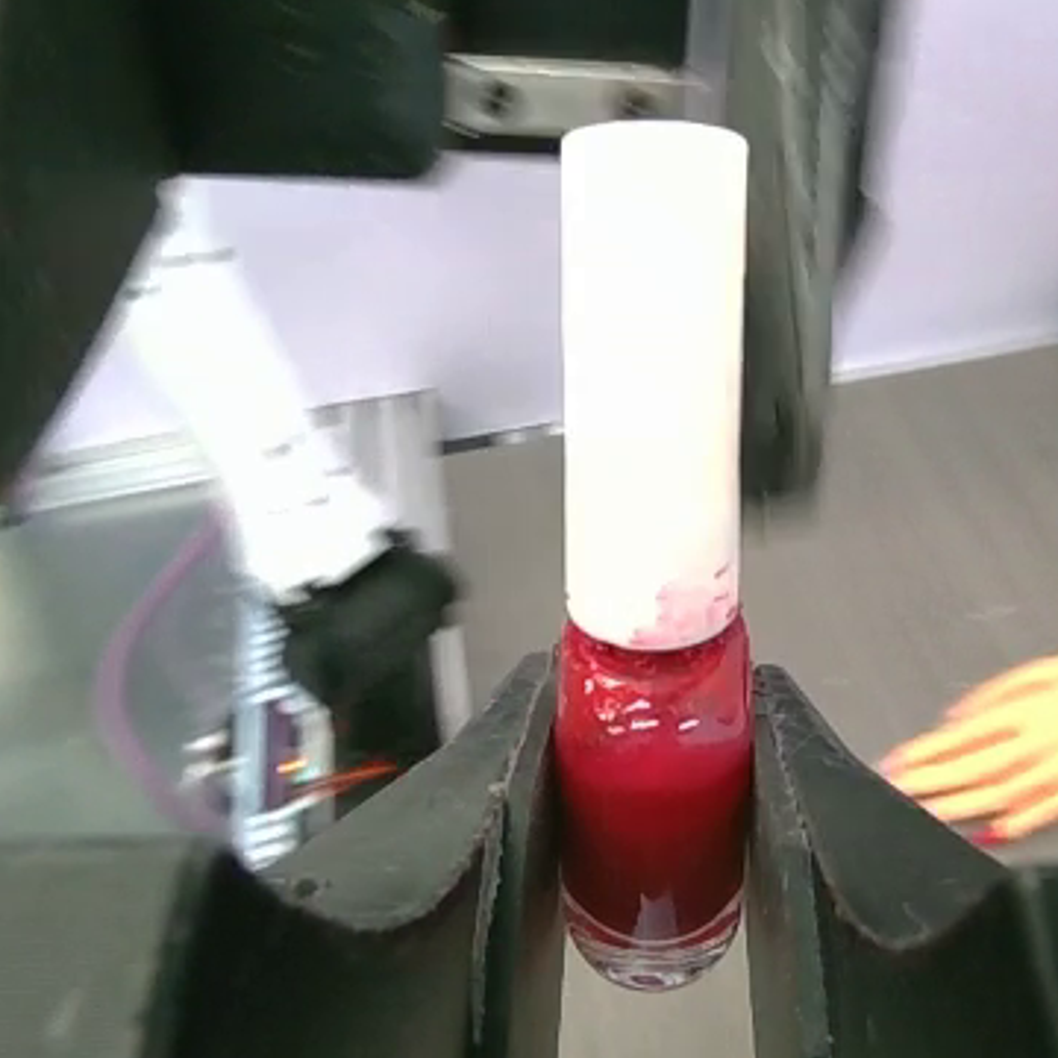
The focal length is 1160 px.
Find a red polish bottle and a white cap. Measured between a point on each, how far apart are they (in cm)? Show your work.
Red polish bottle: at (653, 783), depth ≈ 10.6 cm
White cap: at (653, 374), depth ≈ 9.4 cm
Offset in the image plane ≈ 3.6 cm
Depth offset = 10.6 - 9.4 = 1.2 cm
Total distance = √(offset in the image plane² + depth offset²) = √(3.6² + 1.2²) = 3.8 cm
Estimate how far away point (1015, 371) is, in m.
0.876
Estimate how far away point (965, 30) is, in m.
0.775
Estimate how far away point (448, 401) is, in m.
0.894
